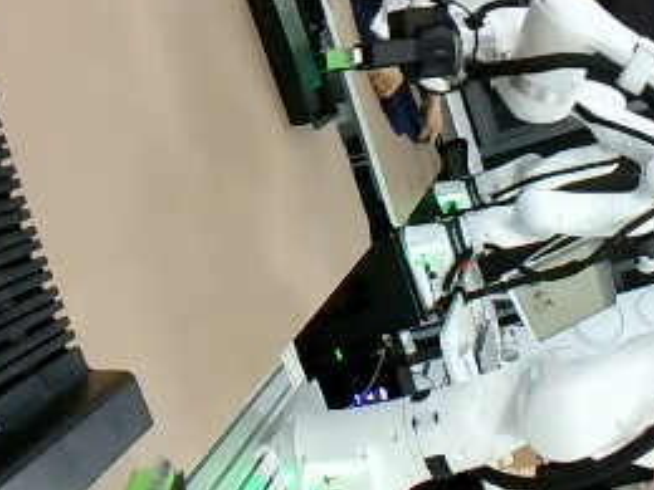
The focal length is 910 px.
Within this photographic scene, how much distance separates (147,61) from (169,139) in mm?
63

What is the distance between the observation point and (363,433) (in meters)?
1.115

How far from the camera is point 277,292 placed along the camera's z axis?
82.2 cm

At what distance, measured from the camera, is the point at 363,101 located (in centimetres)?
217.9

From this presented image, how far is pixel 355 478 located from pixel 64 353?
736 mm

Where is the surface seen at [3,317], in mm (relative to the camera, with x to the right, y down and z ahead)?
(-142, 32, 382)

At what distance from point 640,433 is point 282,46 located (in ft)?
2.028

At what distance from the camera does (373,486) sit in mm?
1103

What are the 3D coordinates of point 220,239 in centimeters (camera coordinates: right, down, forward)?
(-8.6, -0.4, 72.4)

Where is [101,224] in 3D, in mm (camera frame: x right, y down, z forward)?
(-137, -12, 543)

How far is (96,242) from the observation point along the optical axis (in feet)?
1.746

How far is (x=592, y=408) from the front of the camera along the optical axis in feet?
3.250

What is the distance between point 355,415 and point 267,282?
15.57 inches

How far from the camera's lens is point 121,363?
521 millimetres

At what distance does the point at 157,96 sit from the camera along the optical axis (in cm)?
68.2

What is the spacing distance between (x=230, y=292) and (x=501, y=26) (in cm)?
58.0

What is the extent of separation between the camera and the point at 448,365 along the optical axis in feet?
7.390
